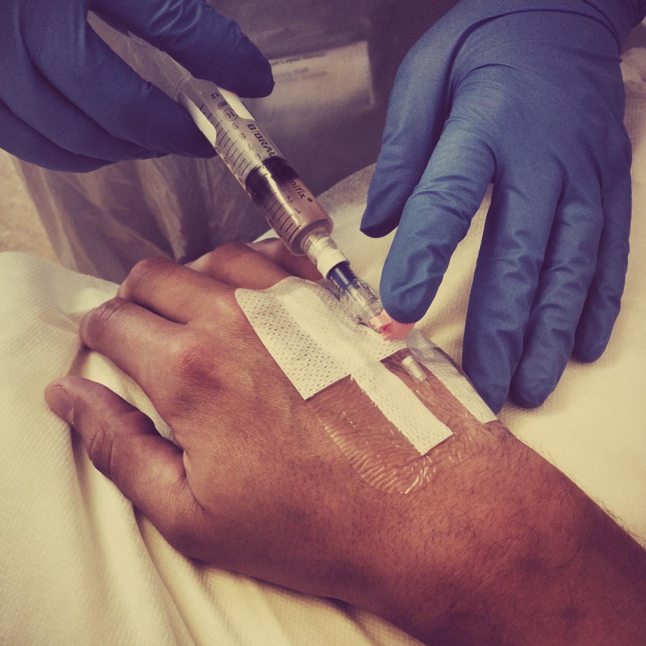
length the perforated white tape at (334, 353) please
Report lengths in cm.
Answer:
8.5
